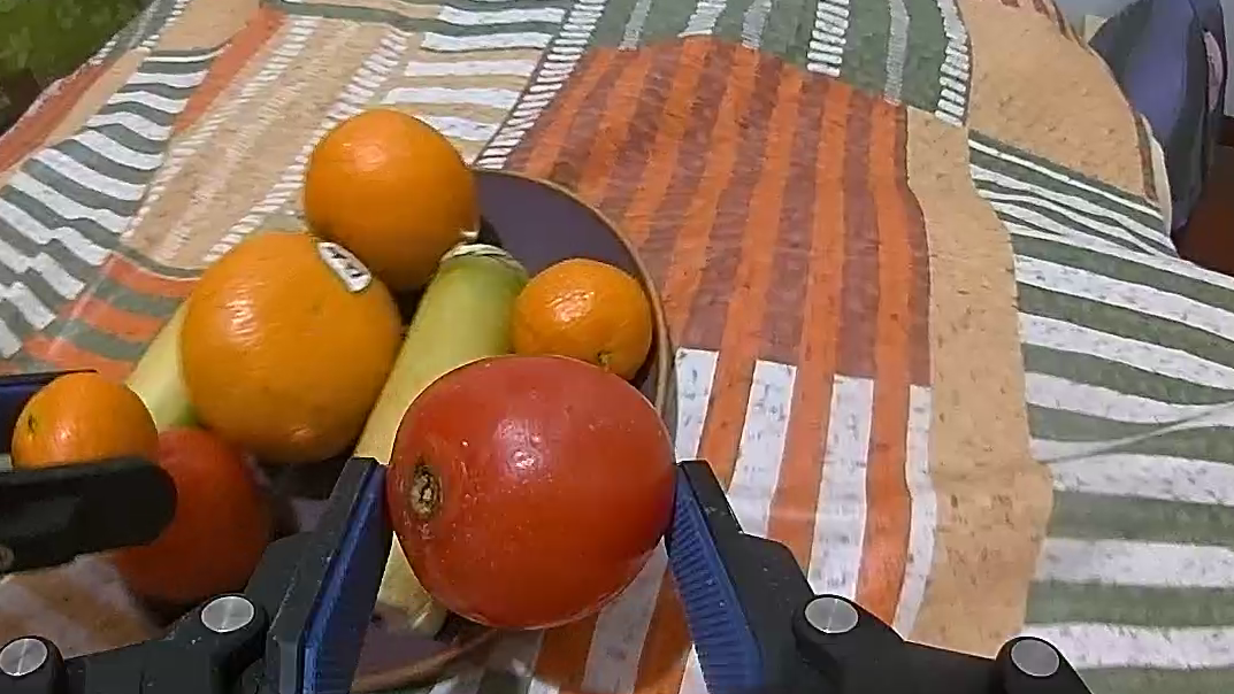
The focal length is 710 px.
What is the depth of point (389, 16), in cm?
39.1
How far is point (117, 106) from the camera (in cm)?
40.8
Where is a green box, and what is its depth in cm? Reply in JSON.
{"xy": [60, 5], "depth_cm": 118.9}
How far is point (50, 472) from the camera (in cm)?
10.2
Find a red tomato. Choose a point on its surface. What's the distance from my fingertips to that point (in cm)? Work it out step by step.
Where the fingertips would meet: at (527, 505), depth ≈ 12.9 cm
Red tomato: at (533, 471), depth ≈ 9.6 cm
Ahead = object depth - fingertip depth = 9.6 - 12.9 = -3.3 cm
Right of the fingertips ≈ 0.0 cm
Down from the fingertips ≈ -1.4 cm
Distance = √(ahead² + right² + down²) = √((-3.3)² + 0.0² + (-1.4)²) = 3.6 cm
